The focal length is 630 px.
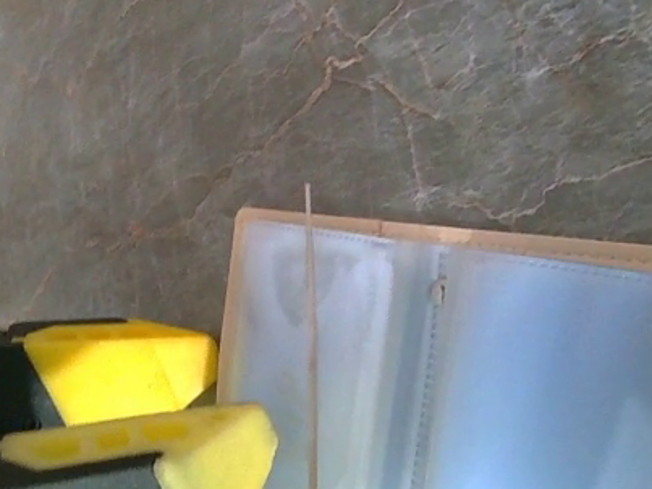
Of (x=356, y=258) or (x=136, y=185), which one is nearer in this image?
(x=356, y=258)

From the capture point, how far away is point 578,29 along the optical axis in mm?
137

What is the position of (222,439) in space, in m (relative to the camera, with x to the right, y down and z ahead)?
(-0.024, 0.046, 0.145)

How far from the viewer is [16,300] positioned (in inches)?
14.56

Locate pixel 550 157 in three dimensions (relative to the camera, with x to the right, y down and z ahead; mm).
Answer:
(49, -19, 139)

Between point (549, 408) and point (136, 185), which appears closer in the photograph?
point (549, 408)

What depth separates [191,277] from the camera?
0.779 ft

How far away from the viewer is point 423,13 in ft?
0.549

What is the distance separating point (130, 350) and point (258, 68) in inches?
4.06

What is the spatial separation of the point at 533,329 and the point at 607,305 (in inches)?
0.61

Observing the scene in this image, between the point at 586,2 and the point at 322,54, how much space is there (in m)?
0.080

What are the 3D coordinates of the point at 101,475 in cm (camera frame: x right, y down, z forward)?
(-4.6, 4.7, 12.5)

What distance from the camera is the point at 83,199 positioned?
31.1 cm

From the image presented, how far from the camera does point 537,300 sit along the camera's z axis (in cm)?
12.9

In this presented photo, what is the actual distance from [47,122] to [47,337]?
0.603 ft

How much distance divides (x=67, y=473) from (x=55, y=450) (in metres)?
0.011

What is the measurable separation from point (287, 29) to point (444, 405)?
129mm

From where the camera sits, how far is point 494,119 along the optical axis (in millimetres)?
150

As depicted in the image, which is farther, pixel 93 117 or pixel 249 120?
pixel 93 117

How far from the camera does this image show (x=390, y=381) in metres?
0.153

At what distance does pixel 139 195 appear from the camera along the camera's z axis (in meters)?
0.269

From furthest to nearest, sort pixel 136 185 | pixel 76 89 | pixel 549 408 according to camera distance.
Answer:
1. pixel 76 89
2. pixel 136 185
3. pixel 549 408

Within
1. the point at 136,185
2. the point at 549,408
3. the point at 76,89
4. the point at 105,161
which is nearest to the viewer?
the point at 549,408
